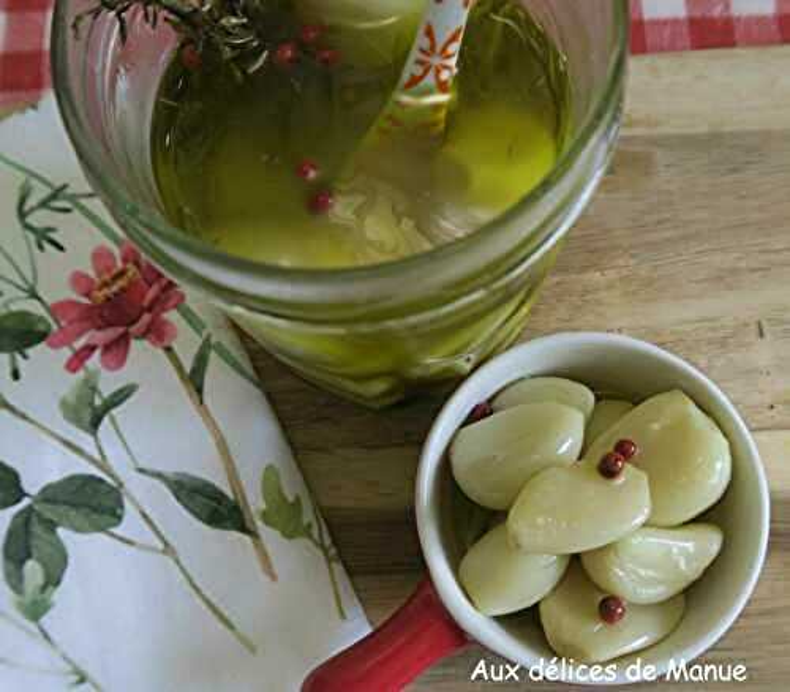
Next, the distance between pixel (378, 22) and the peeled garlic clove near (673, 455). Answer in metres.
0.109
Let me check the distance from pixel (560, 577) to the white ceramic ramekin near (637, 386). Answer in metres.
0.047
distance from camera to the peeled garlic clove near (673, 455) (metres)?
0.359
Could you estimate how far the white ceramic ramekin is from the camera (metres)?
0.383
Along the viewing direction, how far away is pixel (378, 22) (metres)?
0.381
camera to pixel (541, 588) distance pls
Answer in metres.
0.358
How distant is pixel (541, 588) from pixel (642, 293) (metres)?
0.082
